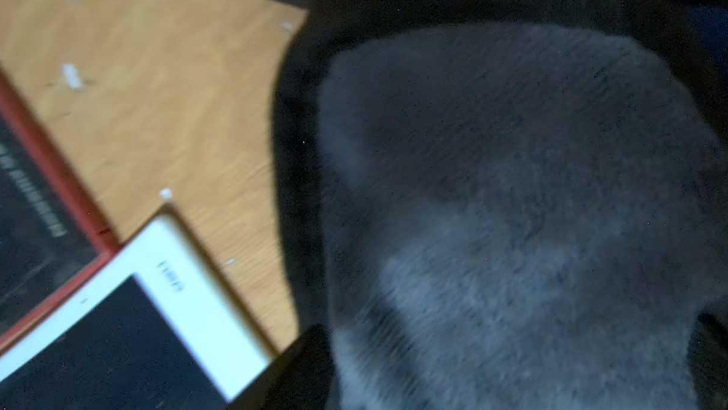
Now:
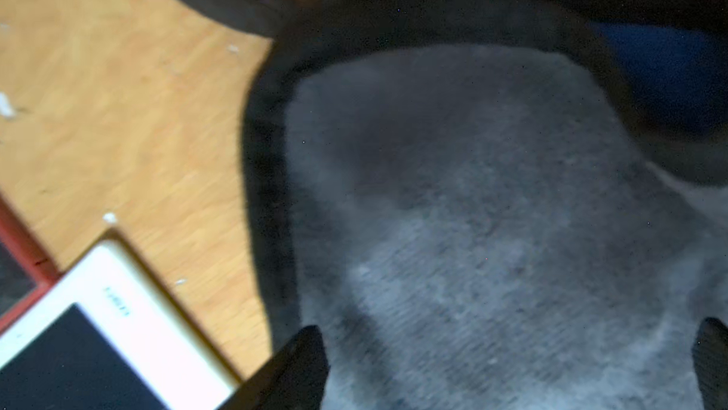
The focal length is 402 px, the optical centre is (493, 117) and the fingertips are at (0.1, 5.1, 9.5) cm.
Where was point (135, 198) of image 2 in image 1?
[189, 175]
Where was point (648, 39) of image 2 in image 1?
out of view
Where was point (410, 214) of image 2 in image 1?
[445, 207]
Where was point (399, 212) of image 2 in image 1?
[433, 204]
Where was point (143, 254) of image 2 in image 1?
[196, 232]
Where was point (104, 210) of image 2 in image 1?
[161, 185]
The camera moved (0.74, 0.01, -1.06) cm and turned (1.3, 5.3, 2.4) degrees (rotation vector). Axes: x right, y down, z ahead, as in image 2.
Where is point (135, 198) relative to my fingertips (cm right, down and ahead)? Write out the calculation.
In image 1: (189, 175)
Lens distortion: small
Without the rotation = (189, 175) rotated by (-1.3, -5.3, -2.4) degrees = (128, 204)
Parallax in x = 128 - 135 = -7 px, too small to triangulate
Depth by eye: about 12.9 cm
Right of the camera: about -11.6 cm
Down from the camera: about 2.4 cm
Offset = (right, down, depth) - fingertips = (-11.6, 2.4, 12.9) - (0.1, 5.1, 9.5) = (-11.7, -2.7, 3.4) cm
Is that point where the fingertips would close? no
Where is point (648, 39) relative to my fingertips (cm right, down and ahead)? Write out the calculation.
In image 1: out of view, so can't triangulate
Depth by eye: about 9.7 cm
Right of the camera = (x - centre x) * depth / focal length = (648 - 493) * 9.7 / 402 = 3.7 cm
Down from the camera = (y - centre y) * depth / focal length = (39 - 117) * 9.7 / 402 = -1.9 cm
Offset = (right, down, depth) - fingertips = (3.7, -1.9, 9.7) - (0.1, 5.1, 9.5) = (3.6, -7.0, 0.2) cm
Is that point where the fingertips would close? no
